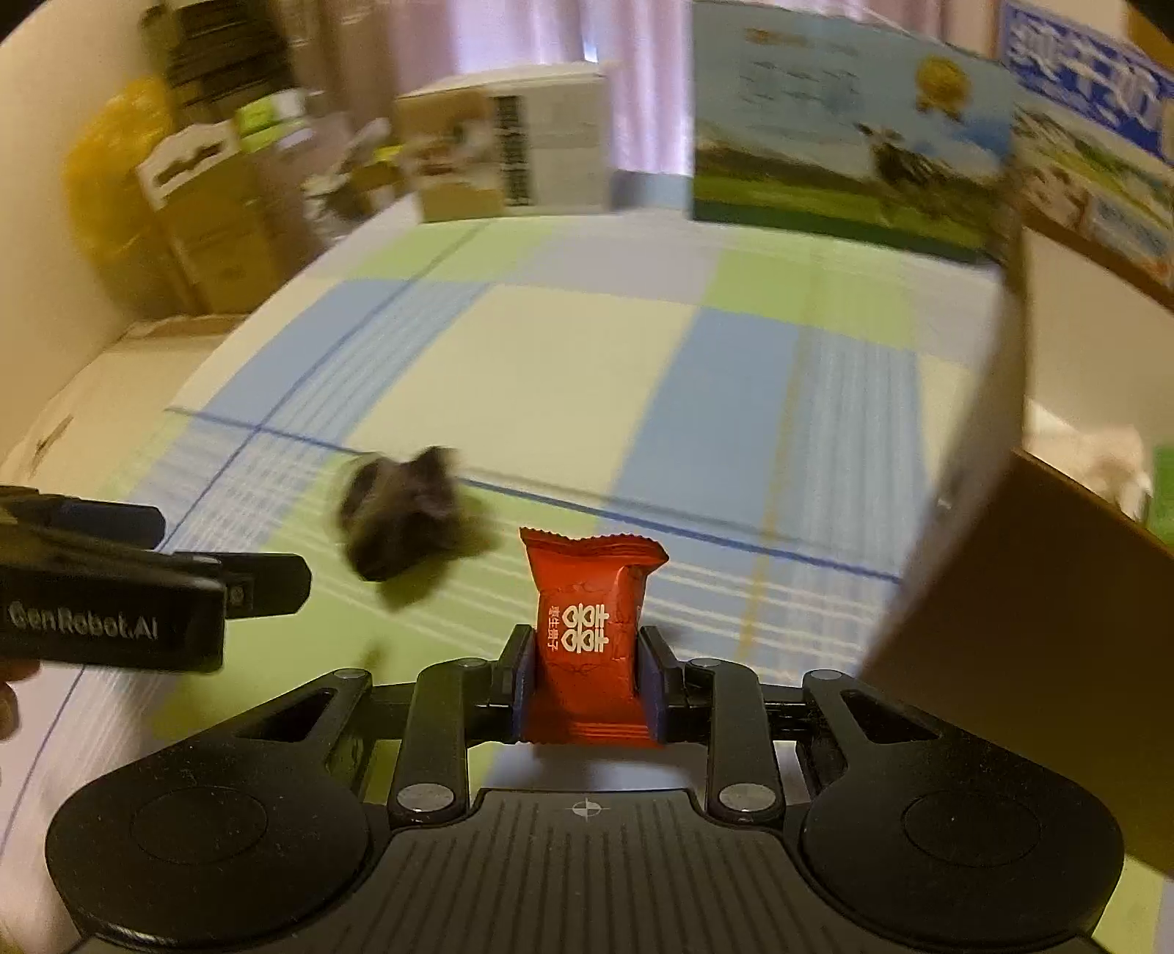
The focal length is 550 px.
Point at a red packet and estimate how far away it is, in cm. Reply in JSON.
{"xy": [588, 584], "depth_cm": 14.0}
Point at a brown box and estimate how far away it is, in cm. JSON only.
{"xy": [197, 180], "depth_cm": 79.7}
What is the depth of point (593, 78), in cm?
34.0
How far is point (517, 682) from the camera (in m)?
0.105
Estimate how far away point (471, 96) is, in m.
0.357
